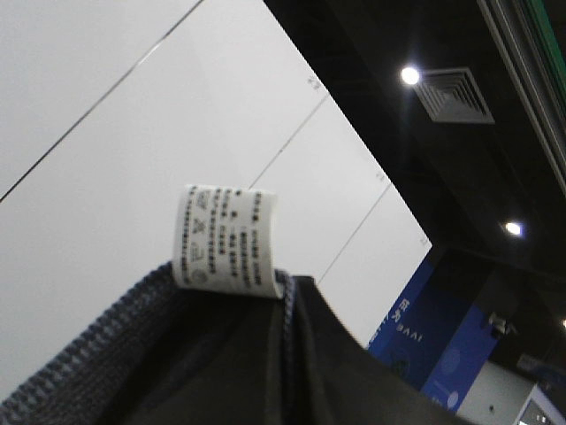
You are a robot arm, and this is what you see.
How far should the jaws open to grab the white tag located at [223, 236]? ~2.2 centimetres
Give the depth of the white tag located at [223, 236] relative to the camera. ~10.1 centimetres
